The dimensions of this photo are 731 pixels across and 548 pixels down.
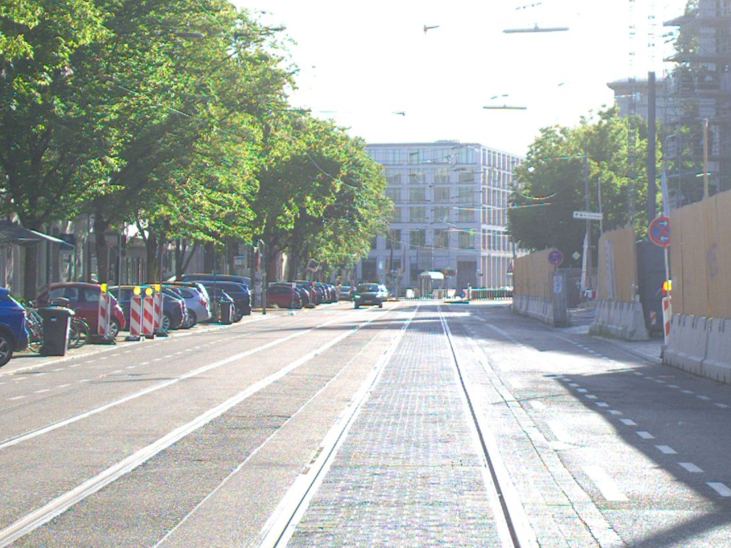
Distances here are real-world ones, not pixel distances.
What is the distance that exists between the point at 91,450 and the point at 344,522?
6535 millimetres

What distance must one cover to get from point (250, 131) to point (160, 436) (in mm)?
49371

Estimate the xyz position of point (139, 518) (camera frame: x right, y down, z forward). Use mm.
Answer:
(-1450, 1556, 14693)

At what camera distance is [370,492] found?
16.4 m

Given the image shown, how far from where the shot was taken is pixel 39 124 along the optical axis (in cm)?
5534

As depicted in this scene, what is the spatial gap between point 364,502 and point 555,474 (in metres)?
2.59

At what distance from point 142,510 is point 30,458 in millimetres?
4277

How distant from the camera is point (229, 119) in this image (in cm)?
6078

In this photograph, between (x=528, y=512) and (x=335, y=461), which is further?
(x=335, y=461)

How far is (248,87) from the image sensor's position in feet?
227

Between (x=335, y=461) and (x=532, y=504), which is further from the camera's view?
(x=335, y=461)

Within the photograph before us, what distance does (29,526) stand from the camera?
14.4 meters

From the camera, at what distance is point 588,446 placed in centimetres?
2097

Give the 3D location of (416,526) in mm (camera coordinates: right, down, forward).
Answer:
(315, 1551, 14129)

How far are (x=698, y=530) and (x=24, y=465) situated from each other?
6.73 metres

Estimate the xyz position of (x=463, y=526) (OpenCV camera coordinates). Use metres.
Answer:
(0.60, 1.55, 14.07)

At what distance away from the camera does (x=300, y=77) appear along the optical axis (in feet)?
229

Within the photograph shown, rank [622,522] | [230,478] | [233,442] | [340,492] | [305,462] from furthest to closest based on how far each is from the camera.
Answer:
[233,442]
[305,462]
[230,478]
[340,492]
[622,522]

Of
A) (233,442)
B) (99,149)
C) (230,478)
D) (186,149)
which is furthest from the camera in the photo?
(186,149)

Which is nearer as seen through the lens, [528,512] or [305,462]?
[528,512]

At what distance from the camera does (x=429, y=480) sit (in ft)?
56.9

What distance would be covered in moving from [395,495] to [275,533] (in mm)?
2563

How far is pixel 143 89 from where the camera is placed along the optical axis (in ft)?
184
